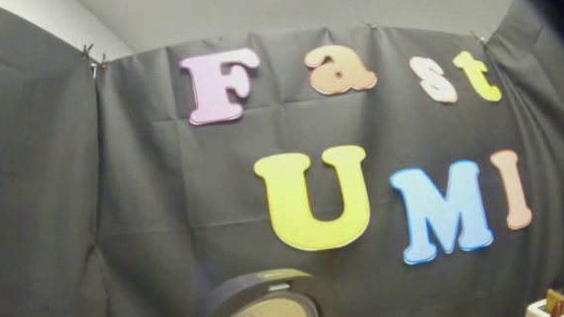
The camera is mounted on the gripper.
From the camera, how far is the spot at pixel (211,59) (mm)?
That's 1158 mm.
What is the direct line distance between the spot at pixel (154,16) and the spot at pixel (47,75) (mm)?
About 2066 mm.
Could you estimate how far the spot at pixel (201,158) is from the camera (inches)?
Roughly 38.2 in.
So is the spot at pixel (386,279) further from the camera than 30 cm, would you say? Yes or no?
Yes.
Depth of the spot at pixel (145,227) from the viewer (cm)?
The camera is 86.2 cm from the spot at pixel (145,227).
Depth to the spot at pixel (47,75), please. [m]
I'd estimate 0.851 m.
